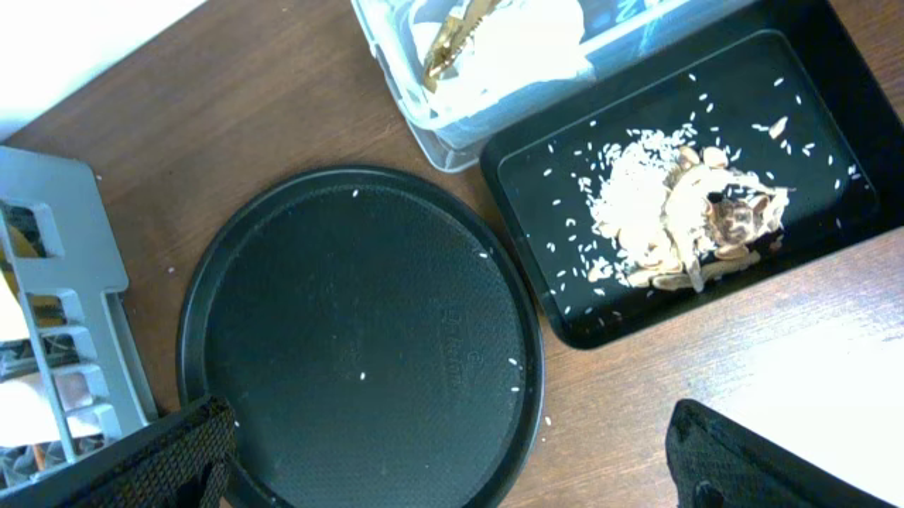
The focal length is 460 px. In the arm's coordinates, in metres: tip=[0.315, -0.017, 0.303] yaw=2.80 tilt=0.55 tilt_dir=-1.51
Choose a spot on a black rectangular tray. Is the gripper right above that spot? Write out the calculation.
Black rectangular tray: pixel (773, 62)
Spot straight below the gripper: (533, 321)
Error right in the image ≈ 0.189 m
Error up in the image ≈ 0.208 m
Image right, in the arm's axes = (cos(yaw), sin(yaw)) = (cos(2.80), sin(2.80)) = (-0.942, 0.335)
Image up, in the arm's axes = (-sin(yaw), cos(yaw)) = (-0.335, -0.942)
Move = error right × image right + error up × image up = 0.189 × (-0.942, 0.335) + 0.208 × (-0.335, -0.942) = (-0.248, -0.133) m
Goal = tip + move = (0.315, -0.017) + (-0.248, -0.133) = (0.067, -0.150) m
Distance to move = √((-0.248)² + (-0.133)²) = 0.281 m
Lined up (within 0.02 m)? 0.281 ≥ 0.02, so no
